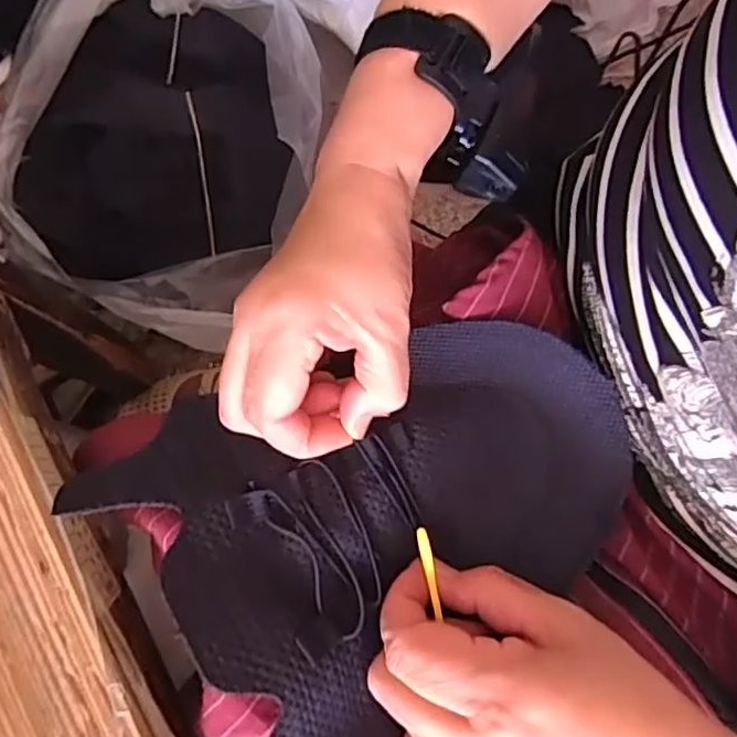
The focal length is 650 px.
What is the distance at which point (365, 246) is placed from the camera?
0.915 ft

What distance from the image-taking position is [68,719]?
0.945 feet

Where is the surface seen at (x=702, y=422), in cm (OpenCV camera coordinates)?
(13.2, 2.0, 27.2)

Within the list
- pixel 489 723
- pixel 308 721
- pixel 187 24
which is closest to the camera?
pixel 489 723

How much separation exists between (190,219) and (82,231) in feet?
0.323

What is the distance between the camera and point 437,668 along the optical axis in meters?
0.253

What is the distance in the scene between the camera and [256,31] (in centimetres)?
68.4

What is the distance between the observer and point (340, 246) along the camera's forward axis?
0.277 metres

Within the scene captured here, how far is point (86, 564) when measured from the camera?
0.316 meters

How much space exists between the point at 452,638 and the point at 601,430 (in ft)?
0.394

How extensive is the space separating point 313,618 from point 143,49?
601mm

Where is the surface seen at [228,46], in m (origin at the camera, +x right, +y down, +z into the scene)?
(-0.152, -0.350, 0.677)

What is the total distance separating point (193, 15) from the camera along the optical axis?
2.112ft

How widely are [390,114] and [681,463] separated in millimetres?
201

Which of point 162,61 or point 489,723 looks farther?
point 162,61

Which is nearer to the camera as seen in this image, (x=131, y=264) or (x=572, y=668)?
(x=572, y=668)

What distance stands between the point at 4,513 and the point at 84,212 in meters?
0.352

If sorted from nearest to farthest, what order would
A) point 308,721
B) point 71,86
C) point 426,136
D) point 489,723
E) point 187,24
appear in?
point 489,723 → point 308,721 → point 426,136 → point 71,86 → point 187,24

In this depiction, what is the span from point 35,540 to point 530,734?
0.223 m

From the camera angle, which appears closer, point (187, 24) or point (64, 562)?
point (64, 562)

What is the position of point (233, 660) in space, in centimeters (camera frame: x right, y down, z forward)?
(-5.4, 11.4, 26.3)

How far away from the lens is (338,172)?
11.63 inches

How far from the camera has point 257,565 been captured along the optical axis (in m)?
0.287
